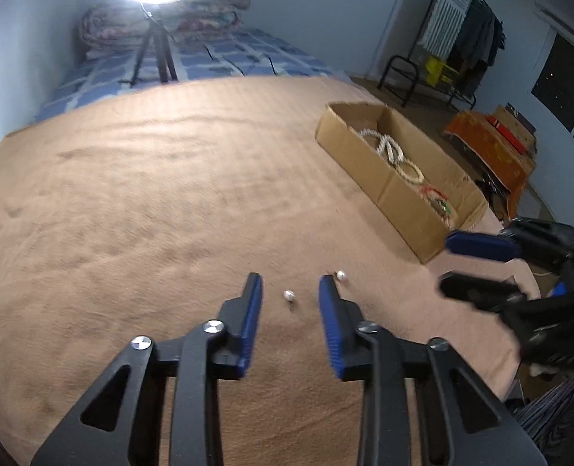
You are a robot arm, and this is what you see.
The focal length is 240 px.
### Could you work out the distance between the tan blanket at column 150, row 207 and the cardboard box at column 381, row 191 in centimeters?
27.3 centimeters.

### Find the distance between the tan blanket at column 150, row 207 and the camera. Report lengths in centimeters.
23.2 centimeters.

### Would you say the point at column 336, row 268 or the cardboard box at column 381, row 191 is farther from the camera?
The cardboard box at column 381, row 191.

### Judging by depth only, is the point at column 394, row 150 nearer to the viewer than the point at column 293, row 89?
Yep.

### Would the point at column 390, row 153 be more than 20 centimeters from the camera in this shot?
Yep.

